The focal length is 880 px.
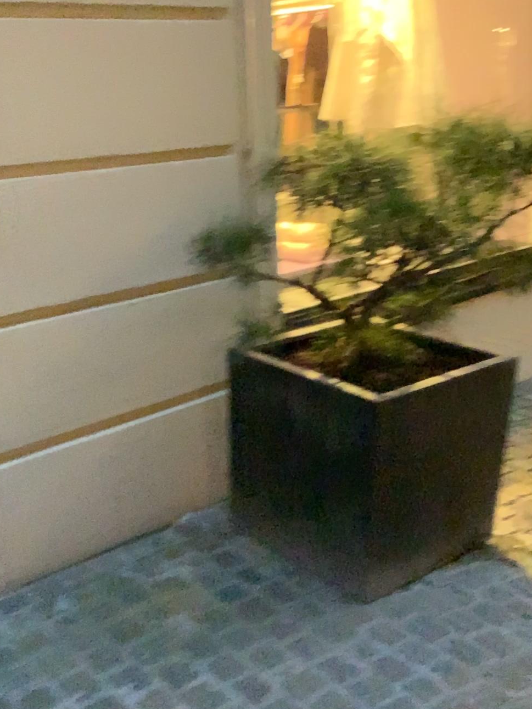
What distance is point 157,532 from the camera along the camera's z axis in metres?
2.74

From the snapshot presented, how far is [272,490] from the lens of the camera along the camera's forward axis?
8.49 feet

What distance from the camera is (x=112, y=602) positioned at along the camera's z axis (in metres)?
2.39

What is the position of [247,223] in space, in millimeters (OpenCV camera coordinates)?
(-59, -421, 2839)

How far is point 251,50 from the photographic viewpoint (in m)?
2.73

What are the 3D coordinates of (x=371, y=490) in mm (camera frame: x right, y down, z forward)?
(276, 359, 2310)

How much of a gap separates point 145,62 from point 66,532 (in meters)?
1.36

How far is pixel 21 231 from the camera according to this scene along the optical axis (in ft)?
7.49

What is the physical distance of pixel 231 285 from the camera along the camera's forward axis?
111 inches

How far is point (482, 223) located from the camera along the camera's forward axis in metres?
2.25

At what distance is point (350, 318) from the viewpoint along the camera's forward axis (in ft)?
7.99

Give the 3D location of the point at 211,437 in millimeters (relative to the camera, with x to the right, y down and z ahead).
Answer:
(-180, 270, 2847)

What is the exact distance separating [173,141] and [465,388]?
110 cm

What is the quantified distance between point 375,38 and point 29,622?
9.24 ft

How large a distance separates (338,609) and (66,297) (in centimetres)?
113

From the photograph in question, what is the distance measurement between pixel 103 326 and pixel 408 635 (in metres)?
1.19

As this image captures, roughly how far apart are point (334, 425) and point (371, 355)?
239 mm

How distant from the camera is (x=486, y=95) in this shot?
441 cm
